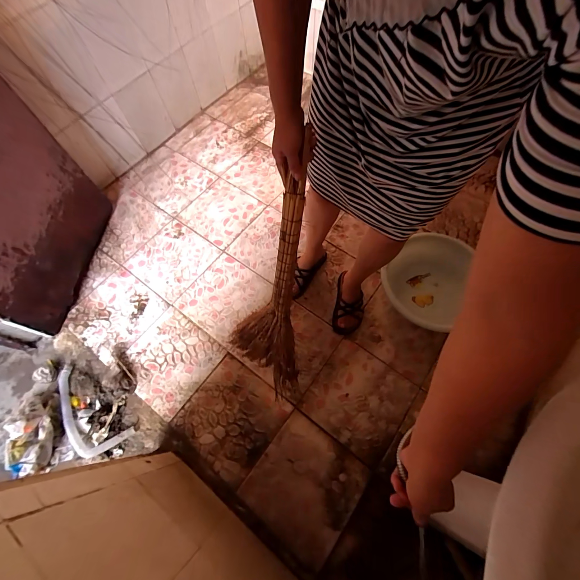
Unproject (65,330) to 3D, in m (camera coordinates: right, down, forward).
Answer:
(-0.821, 0.147, 1.057)

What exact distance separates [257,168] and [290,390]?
102.2 centimetres

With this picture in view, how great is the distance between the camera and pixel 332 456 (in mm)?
882

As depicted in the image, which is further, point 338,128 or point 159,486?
point 159,486

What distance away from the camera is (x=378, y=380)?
967 mm

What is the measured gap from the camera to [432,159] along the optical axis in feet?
1.66

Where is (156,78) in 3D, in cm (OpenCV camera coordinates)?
(-58.7, -93.0, 127.0)

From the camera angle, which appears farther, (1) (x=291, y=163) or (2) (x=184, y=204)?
(2) (x=184, y=204)

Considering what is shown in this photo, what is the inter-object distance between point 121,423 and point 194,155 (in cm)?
118.7

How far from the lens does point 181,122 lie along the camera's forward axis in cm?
145.3

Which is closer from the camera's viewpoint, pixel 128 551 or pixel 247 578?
pixel 128 551

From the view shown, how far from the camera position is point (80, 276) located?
1.11 metres

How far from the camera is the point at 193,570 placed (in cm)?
51.9

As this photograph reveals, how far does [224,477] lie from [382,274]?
819 mm

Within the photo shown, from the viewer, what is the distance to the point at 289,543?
0.79 m

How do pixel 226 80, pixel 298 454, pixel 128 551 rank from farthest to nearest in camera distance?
pixel 226 80 > pixel 298 454 > pixel 128 551

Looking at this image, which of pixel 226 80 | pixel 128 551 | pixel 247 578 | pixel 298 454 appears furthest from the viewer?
pixel 226 80

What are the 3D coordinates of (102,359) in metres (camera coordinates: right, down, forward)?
(-0.653, 0.244, 1.007)

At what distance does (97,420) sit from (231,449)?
16.76 inches

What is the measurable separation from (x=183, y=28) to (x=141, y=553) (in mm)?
1783

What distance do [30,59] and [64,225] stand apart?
520 mm

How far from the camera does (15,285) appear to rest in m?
0.88

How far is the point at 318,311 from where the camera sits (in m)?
1.07
